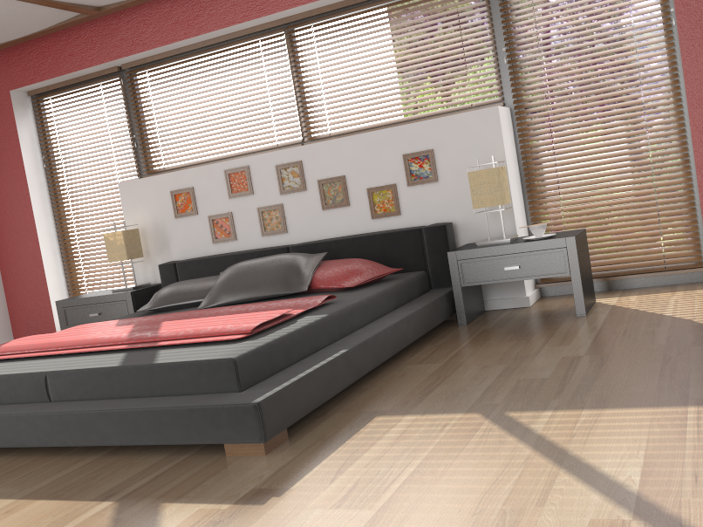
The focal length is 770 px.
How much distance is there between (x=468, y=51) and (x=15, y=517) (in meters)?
3.72

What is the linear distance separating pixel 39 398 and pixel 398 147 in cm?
260

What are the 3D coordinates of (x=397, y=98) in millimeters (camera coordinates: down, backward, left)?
(-1084, -5061, -300)

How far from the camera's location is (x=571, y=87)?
4656mm

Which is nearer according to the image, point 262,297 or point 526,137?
point 262,297

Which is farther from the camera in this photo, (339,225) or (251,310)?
(339,225)

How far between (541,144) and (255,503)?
3.24m

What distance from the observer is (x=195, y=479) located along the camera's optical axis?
247cm

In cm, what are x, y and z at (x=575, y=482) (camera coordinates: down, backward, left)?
(55, -196, -57)

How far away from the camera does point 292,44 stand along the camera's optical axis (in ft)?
17.4

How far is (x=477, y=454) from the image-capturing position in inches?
89.5

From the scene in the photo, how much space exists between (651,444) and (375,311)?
191 cm

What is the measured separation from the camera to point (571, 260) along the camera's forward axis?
159 inches

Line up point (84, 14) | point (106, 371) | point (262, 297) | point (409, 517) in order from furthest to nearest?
1. point (84, 14)
2. point (262, 297)
3. point (106, 371)
4. point (409, 517)

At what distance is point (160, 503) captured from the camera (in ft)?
7.54

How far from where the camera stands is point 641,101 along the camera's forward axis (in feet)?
14.6

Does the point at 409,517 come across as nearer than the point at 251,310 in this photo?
Yes

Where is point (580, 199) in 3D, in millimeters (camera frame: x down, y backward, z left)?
(-393, -4726, -1402)

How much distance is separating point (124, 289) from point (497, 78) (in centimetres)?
292

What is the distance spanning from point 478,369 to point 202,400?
1.20 m

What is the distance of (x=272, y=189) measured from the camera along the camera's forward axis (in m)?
5.22

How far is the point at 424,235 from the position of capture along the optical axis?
182 inches

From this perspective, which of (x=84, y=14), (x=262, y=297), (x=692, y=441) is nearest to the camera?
(x=692, y=441)
